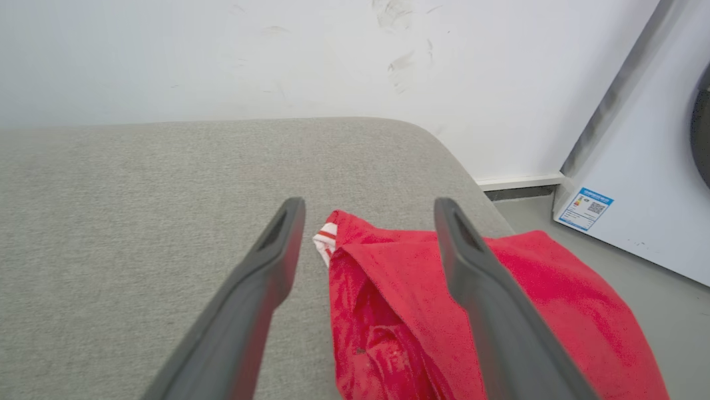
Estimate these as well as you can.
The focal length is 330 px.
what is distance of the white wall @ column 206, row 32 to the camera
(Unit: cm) 46.4 cm
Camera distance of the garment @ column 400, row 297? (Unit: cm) 17.3 cm
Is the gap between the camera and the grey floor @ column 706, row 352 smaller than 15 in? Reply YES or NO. NO
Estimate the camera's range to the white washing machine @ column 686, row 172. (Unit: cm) 62.2 cm
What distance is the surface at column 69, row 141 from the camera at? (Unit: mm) 336 mm
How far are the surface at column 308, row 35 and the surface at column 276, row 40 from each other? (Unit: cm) 5.0 cm
